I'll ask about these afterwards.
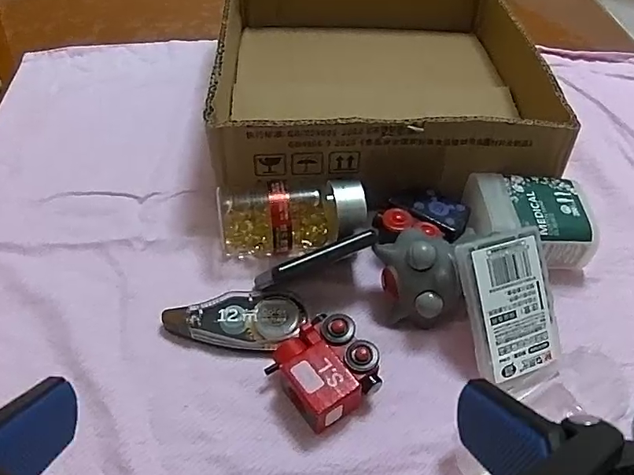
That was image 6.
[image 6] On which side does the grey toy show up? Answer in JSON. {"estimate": "right"}
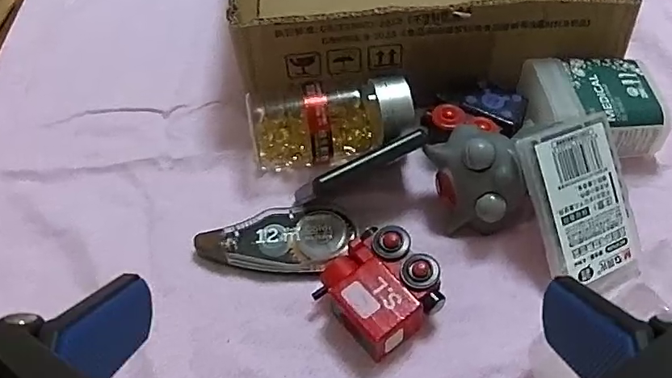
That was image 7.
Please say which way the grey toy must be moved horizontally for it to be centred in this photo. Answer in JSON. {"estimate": "left"}
